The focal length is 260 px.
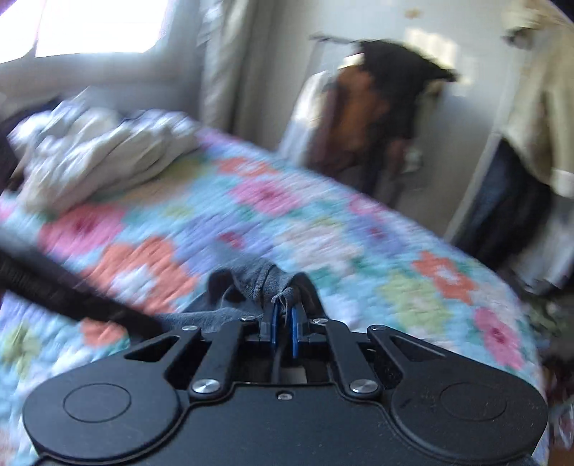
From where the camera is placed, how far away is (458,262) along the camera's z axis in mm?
596

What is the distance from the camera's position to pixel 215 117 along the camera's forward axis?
1.20m

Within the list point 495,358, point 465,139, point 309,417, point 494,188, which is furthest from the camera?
point 465,139

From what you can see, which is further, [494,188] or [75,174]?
[494,188]

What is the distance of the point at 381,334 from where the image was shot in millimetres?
84

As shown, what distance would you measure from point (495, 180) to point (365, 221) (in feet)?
1.94

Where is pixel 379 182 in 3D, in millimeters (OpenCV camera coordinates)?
(364, -253, 957)

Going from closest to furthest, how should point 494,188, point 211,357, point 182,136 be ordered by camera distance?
point 211,357 < point 182,136 < point 494,188

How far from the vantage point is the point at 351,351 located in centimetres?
7.3

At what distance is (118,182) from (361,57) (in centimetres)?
92.5

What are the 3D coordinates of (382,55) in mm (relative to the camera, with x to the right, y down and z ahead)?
(358, -705, 734)

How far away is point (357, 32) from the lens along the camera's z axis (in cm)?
97.8

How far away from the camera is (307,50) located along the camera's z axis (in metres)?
1.15

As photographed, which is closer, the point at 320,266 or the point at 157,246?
the point at 157,246

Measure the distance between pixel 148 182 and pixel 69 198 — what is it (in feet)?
0.62

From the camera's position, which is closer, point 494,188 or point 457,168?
point 494,188

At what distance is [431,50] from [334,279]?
1220mm

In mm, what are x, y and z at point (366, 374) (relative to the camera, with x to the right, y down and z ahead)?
(21, 32, 60)

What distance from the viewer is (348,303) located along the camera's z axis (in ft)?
1.23

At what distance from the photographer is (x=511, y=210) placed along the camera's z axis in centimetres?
68.1

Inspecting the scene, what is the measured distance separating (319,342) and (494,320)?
562mm

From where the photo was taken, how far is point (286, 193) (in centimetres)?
61.7

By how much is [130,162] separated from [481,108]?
1332mm
